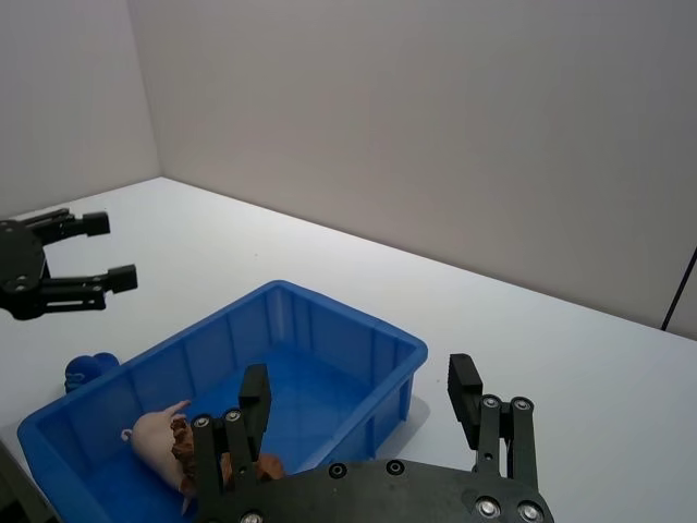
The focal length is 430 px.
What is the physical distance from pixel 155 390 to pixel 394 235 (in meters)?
0.405

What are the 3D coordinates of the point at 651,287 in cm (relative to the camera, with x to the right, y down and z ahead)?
(32.9, 2.7, 45.8)

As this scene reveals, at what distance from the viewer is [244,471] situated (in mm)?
119

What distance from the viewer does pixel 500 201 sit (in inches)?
20.74

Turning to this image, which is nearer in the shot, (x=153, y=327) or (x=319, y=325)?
(x=319, y=325)

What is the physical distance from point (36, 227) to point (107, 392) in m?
0.143

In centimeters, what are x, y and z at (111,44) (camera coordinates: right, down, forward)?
(-43.5, -40.4, 78.7)

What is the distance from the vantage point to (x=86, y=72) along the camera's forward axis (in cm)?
77.2

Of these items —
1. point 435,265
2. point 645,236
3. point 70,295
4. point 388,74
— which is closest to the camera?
point 70,295

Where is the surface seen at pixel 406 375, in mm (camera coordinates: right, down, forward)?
(45, 85, 320)

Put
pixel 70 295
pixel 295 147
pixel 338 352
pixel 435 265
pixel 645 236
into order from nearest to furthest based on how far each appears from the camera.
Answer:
pixel 70 295
pixel 338 352
pixel 645 236
pixel 435 265
pixel 295 147

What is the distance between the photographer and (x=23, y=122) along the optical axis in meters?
0.730

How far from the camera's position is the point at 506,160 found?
50.2 cm

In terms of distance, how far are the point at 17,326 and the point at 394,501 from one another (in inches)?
21.90

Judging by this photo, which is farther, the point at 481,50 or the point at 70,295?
the point at 481,50

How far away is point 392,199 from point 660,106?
0.324 meters

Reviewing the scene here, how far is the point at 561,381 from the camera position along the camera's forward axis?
402mm

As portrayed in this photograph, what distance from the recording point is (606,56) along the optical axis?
40.6 cm

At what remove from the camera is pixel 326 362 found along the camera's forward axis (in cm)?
42.2

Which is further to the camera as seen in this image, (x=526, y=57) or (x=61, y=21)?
(x=61, y=21)

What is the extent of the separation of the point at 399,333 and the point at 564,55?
32.7 centimetres

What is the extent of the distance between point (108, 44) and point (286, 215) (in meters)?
0.463

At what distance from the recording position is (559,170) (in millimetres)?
471
